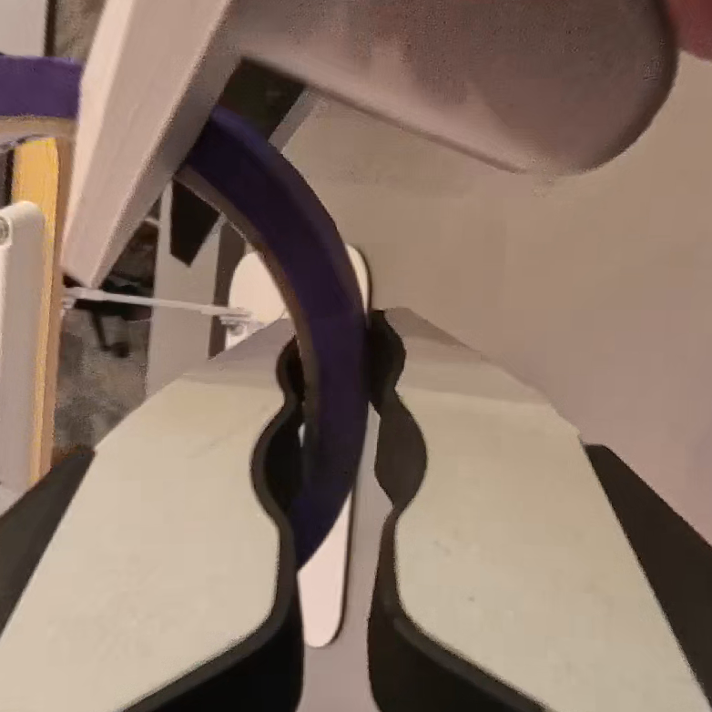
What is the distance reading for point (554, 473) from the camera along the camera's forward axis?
89 millimetres

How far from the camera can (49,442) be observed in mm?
338

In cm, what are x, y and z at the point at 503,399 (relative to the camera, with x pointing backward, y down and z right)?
(-10.2, 0.6, 2.0)

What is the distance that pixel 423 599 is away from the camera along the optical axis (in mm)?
73

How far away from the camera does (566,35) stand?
0.269 feet

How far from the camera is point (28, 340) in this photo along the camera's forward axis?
1.056 ft

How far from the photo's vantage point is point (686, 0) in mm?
102

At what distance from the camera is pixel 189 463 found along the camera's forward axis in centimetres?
9.0

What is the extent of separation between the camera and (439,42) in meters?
0.08

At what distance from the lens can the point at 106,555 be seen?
7.7 cm

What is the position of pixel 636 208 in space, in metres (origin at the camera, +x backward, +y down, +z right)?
(-0.259, -0.050, 0.098)
